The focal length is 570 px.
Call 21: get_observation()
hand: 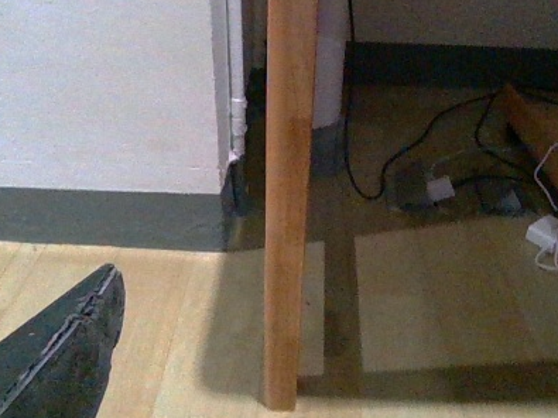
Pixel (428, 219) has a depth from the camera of 99.0 cm.
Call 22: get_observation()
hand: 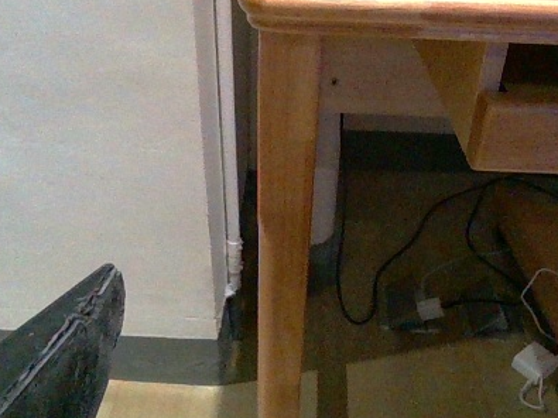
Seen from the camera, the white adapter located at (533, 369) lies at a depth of 95.6 cm.
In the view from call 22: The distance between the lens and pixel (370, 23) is 30.2 cm.
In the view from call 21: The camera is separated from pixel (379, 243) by 93.9 cm.
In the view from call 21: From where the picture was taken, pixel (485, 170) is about 112.5 cm away.
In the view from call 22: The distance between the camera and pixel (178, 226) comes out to 79.7 cm.
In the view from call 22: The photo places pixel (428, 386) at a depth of 95.6 cm.
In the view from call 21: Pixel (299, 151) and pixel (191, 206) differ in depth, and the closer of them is pixel (299, 151).
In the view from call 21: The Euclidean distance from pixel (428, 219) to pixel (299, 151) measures 58.5 cm.
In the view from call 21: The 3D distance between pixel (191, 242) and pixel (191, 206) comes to 6.9 cm.
